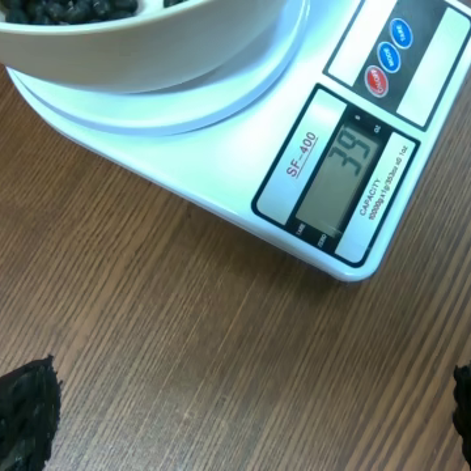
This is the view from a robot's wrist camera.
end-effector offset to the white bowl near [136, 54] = left by 1.4 inches; up by 2.6 inches; forward by 2.3 inches
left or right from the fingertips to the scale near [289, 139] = right
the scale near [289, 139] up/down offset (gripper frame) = up by 1.1 inches
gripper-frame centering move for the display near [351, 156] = right by 1.5 inches; up by 0.8 inches
